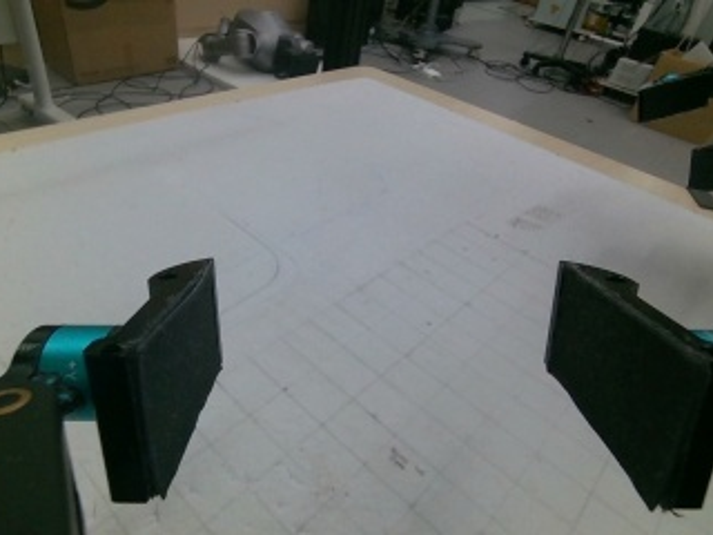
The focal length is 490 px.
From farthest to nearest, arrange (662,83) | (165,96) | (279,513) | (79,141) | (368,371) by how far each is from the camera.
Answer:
(165,96) > (79,141) > (662,83) > (368,371) > (279,513)

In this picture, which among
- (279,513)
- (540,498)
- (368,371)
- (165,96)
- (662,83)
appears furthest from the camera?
(165,96)

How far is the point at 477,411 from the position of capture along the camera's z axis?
224 mm

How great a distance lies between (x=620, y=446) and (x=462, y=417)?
143 mm

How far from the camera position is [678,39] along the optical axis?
2972mm

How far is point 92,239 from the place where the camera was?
0.28m

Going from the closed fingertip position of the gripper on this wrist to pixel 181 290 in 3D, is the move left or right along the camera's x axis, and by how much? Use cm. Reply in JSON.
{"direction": "left", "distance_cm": 3.5}

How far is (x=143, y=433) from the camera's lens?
0.219 ft

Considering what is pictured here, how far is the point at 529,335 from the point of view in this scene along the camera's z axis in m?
0.27

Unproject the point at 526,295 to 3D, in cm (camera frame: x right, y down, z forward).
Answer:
(10.3, 1.7, 29.8)

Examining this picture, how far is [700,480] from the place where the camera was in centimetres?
6.8

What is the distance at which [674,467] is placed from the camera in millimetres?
69

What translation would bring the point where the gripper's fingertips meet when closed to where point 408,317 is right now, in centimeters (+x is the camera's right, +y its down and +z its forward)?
(2.3, 2.0, 15.2)

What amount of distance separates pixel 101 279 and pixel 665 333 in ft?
0.83

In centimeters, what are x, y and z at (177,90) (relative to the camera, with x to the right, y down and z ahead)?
(-83.0, -82.0, 219.7)

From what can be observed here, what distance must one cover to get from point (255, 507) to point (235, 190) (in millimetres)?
225

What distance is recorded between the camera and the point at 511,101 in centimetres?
280.4

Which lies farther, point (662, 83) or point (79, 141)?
point (79, 141)

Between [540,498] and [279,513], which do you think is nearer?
[279,513]

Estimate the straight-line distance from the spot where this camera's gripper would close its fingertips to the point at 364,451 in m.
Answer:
0.11

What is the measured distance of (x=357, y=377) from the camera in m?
0.23

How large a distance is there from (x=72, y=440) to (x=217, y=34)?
2.69m

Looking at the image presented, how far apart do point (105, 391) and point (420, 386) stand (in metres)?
0.18

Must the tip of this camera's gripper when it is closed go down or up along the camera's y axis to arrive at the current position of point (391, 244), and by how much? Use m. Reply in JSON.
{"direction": "up", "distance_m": 0.023}

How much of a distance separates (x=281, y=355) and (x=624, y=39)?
430.1 cm

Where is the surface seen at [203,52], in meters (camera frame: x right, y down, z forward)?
(-0.793, -1.117, 2.470)
